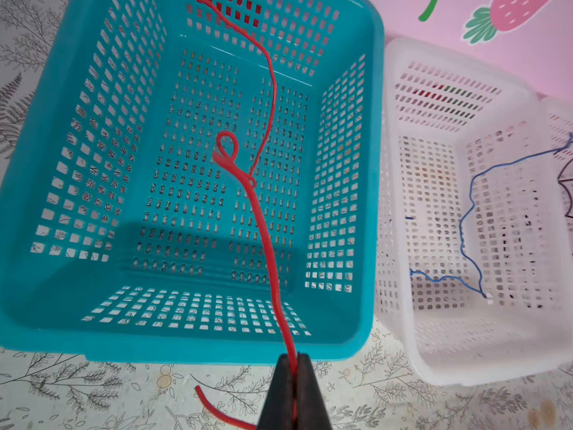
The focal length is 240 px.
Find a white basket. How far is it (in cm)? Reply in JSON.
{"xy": [465, 118], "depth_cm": 38.5}
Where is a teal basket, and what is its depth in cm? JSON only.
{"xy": [120, 269], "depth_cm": 23.8}
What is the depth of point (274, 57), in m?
0.320
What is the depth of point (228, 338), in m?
0.172
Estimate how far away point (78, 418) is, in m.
0.217
